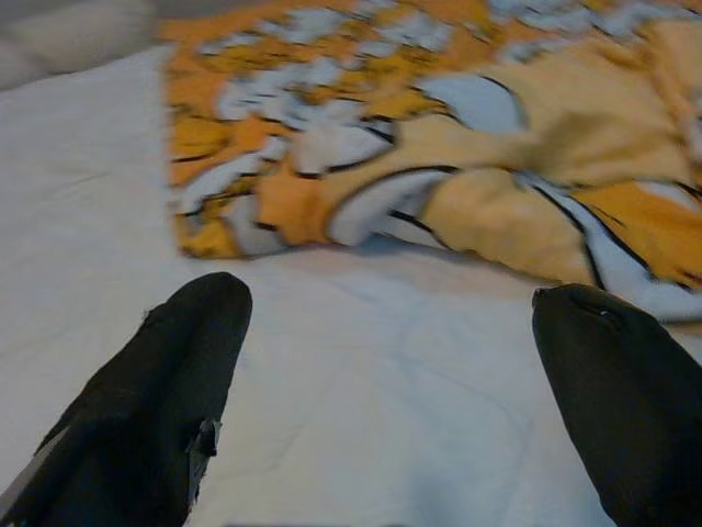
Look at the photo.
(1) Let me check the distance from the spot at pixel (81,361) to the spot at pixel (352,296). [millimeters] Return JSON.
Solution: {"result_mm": 214}
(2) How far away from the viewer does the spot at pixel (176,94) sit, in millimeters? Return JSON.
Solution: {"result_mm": 703}
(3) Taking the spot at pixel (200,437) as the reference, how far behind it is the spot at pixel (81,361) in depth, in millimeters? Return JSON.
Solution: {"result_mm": 268}
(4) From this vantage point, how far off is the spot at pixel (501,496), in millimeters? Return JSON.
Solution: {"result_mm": 231}
